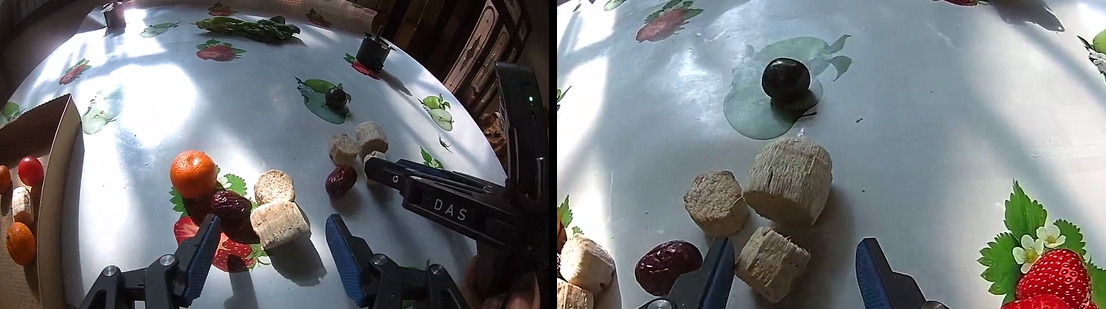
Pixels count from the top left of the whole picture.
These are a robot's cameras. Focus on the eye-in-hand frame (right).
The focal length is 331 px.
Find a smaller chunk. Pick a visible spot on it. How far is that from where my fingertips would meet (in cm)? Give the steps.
Where the fingertips would meet: pixel (796, 250), depth ≈ 12.9 cm
Smaller chunk: pixel (772, 261), depth ≈ 11.5 cm
Ahead = object depth - fingertip depth = 11.5 - 12.9 = -1.4 cm
Right of the fingertips ≈ -0.8 cm
Down from the fingertips ≈ 0.0 cm
Straight-line distance = √(ahead² + right² + down²) = √((-1.4)² + (-0.8)² + 0.0²) = 1.6 cm
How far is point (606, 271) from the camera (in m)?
0.14
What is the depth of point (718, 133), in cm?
18.7
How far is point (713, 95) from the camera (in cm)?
20.7
